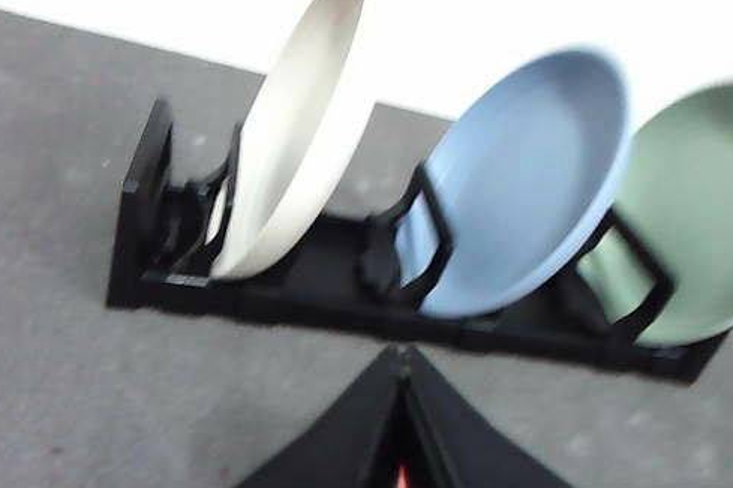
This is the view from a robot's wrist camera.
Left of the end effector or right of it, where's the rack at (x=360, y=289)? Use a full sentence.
From the hand's current position, the rack at (x=360, y=289) is to the left.

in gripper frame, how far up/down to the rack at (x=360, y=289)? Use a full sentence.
For the arm to point straight at the rack at (x=360, y=289), its up/down shift in the gripper's own frame is 12.5 centimetres down.

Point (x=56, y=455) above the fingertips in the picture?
No.

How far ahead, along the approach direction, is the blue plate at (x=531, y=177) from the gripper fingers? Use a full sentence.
The remaining forward travel before the fingers are even with the blue plate at (x=531, y=177) is 33.2 centimetres.

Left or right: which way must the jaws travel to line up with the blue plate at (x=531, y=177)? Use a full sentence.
Relative to the gripper, the blue plate at (x=531, y=177) is on the right.

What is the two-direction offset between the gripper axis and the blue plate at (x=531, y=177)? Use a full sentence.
Aligning the claw with the blue plate at (x=531, y=177) in the gripper's own frame takes 8.7 centimetres to the right and 5.5 centimetres down.

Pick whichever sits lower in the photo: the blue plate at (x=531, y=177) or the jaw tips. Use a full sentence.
The jaw tips are lower in the photo.

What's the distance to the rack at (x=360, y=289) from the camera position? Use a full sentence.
The rack at (x=360, y=289) sits 45.4 centimetres from the camera.

